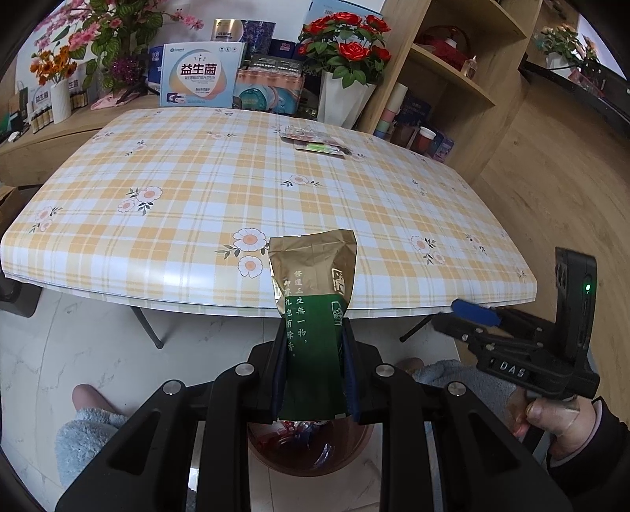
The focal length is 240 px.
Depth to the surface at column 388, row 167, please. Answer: Approx. 21.5 in.
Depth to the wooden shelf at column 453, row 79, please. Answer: Approx. 23.9 in.
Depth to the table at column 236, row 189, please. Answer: Approx. 13.1 in.
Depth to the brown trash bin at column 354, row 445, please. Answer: Approx. 14.0 in.
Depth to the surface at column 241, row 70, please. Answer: Approx. 19.9 in.
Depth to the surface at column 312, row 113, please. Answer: Approx. 29.9 in.
